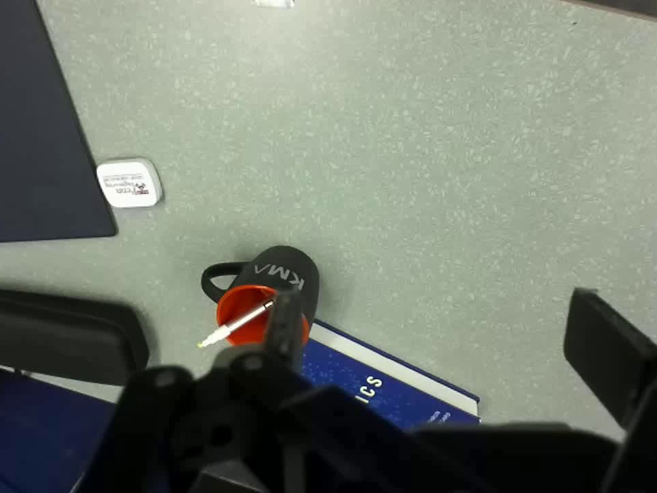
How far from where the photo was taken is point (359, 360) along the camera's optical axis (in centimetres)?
53.2

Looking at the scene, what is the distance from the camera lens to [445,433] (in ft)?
0.313

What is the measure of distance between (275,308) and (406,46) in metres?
0.318

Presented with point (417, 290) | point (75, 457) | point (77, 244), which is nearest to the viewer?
point (417, 290)

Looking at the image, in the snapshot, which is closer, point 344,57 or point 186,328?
point 344,57

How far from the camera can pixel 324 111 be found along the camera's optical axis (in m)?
0.438

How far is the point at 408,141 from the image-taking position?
435 millimetres

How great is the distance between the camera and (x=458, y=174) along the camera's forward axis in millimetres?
441

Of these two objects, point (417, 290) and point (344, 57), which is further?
point (417, 290)

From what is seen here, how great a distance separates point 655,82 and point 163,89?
405mm

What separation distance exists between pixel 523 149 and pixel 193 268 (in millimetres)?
359

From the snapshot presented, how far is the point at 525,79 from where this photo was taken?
15.38 inches

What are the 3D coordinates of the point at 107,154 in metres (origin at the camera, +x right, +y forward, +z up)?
(-0.223, 0.510, 0.093)

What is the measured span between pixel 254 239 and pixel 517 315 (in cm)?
27.9

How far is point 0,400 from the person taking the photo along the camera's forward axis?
1.529 meters

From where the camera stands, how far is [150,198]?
0.508 meters

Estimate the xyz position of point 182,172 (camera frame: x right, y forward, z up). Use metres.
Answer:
(-0.145, 0.501, 0.073)

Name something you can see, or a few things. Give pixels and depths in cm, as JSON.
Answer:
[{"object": "thin whitish pen-like stick", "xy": [237, 324], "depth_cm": 47.3}]
